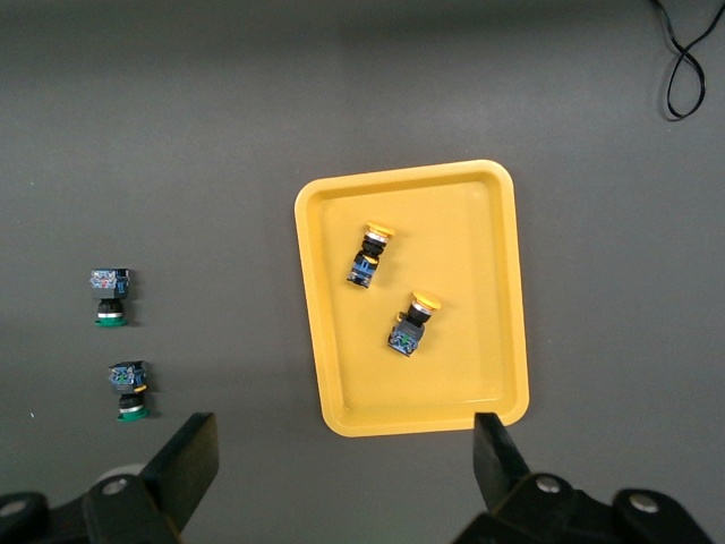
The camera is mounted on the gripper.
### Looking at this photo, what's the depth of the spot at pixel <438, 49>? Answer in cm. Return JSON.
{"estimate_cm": 53.1}

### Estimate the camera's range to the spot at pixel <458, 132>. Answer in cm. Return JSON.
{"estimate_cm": 54.2}

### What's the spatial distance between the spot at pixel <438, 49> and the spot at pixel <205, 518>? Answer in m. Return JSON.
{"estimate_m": 0.725}

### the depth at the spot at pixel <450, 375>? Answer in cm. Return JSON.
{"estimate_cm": 58.2}

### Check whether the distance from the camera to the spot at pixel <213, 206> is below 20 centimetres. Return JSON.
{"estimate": false}

